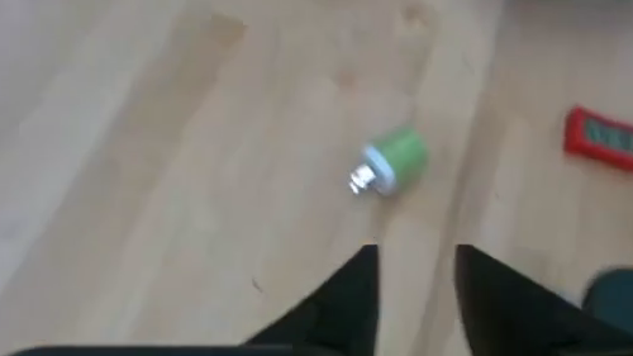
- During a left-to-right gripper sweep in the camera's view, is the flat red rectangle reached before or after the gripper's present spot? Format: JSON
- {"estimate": "after"}
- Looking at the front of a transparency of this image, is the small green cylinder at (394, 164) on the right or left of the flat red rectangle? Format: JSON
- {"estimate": "left"}
